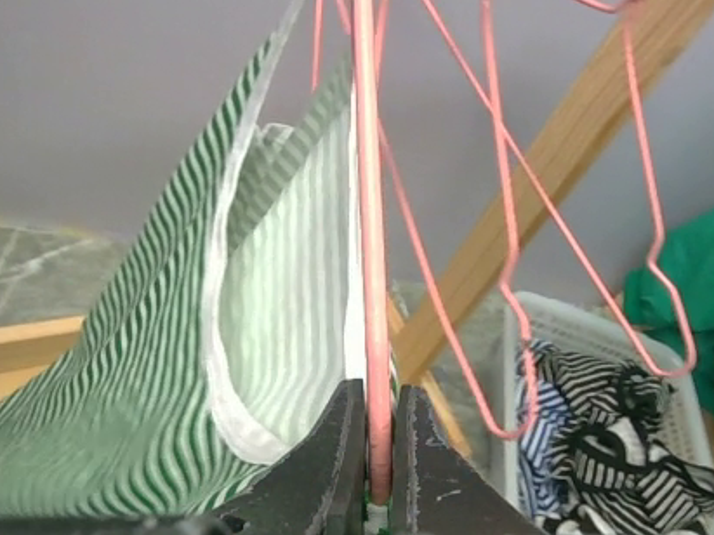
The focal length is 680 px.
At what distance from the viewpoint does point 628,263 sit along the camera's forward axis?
0.92 meters

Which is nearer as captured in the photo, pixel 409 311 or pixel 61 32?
pixel 61 32

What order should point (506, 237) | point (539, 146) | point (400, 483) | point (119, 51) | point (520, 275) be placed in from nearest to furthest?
point (400, 483) → point (539, 146) → point (506, 237) → point (119, 51) → point (520, 275)

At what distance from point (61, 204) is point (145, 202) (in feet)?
0.26

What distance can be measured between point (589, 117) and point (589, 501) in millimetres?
378

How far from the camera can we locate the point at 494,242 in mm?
570

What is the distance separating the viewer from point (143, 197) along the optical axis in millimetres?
727

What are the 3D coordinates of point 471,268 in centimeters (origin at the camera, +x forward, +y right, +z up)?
(59.9, 10.2, -0.1)

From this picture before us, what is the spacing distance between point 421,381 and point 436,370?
91 millimetres

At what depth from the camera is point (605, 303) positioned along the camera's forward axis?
991 mm

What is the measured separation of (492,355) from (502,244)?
1.042 feet

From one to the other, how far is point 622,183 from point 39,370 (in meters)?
0.65

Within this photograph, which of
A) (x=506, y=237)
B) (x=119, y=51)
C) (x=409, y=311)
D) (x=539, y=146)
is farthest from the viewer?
(x=409, y=311)

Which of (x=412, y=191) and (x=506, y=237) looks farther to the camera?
(x=412, y=191)

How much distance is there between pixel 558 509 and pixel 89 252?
55.1cm

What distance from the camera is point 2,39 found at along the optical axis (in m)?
0.59

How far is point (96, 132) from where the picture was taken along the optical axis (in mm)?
662

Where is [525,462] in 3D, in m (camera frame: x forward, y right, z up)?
(0.679, 0.174, -0.202)

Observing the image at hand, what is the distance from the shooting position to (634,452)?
2.053ft

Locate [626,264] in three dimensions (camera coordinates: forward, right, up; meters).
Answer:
(0.921, 0.376, 0.004)

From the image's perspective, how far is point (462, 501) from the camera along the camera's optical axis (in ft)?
0.26

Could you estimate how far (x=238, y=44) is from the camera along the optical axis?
613mm

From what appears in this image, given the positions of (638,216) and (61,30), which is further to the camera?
(638,216)
